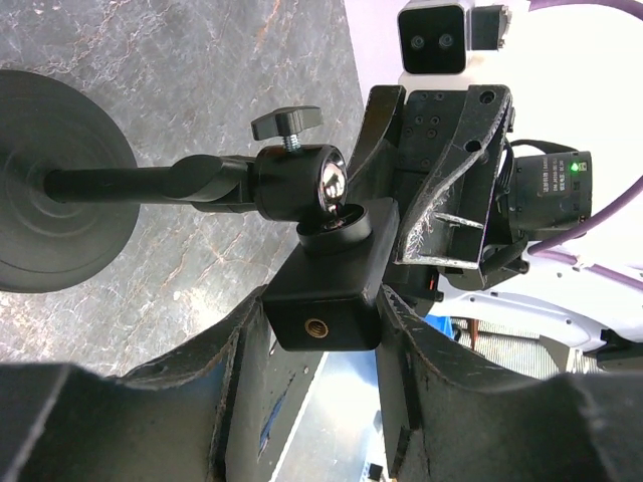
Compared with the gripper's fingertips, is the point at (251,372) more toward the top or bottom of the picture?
Bottom

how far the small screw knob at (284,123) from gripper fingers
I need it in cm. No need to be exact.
About 6 centimetres

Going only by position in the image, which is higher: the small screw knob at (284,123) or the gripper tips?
The small screw knob at (284,123)

